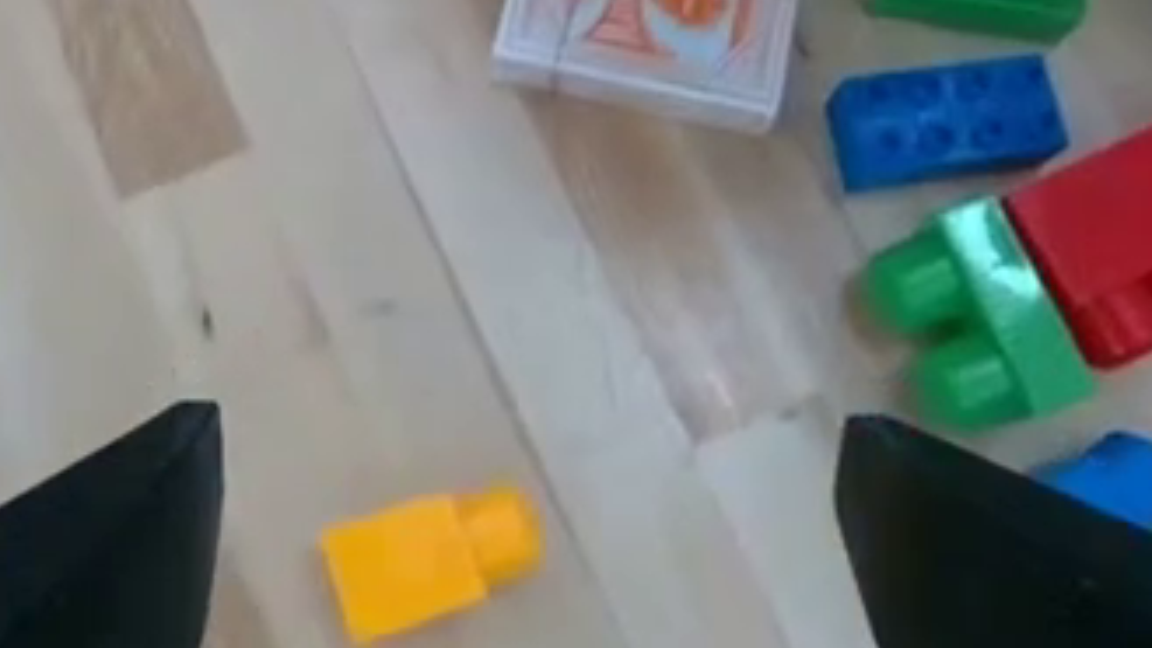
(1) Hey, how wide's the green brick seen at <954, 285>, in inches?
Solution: 1.5 inches.
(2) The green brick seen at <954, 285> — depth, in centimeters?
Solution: 32.9 centimeters.
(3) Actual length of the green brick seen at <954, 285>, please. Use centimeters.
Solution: 5.9 centimeters.
